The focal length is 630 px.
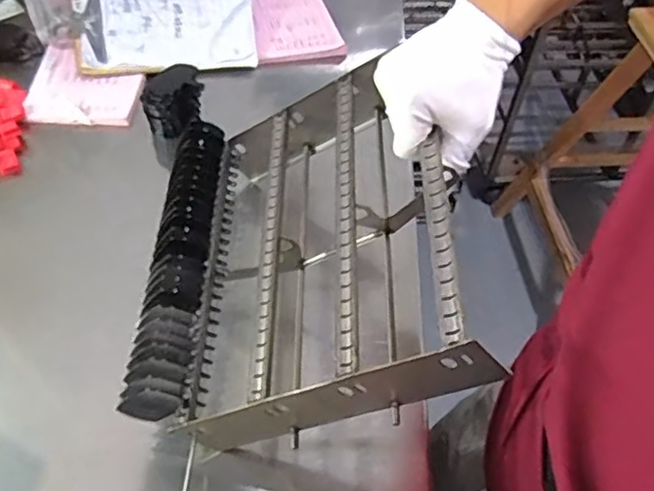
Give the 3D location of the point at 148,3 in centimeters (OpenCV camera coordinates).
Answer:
(-23.1, -31.4, 83.7)

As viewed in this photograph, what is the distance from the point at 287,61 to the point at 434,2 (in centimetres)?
78.3

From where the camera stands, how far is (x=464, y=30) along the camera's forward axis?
46.6cm

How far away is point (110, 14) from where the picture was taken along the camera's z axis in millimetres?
818

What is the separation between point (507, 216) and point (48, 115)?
1.356 meters

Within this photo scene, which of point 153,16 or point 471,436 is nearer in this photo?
point 471,436

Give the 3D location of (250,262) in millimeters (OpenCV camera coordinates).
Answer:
(-84, 19, 688)

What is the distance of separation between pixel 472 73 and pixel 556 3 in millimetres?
77

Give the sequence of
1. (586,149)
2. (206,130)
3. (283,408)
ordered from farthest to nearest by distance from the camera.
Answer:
(586,149) > (206,130) > (283,408)

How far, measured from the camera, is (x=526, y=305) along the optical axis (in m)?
1.618

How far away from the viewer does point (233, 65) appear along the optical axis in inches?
31.71

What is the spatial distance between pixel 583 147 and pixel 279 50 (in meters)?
1.029

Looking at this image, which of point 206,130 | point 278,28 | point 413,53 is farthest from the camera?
point 278,28

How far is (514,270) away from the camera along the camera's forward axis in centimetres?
168.3

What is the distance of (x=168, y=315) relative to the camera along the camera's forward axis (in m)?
0.475

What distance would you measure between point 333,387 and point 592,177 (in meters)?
1.568

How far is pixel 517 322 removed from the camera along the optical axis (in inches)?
62.66

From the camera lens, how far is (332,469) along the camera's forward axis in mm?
511

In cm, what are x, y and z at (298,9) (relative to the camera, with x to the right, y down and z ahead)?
(-4.0, -33.3, 90.6)

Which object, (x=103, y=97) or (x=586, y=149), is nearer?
(x=103, y=97)

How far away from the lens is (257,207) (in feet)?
2.317

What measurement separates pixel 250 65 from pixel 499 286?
1074 mm
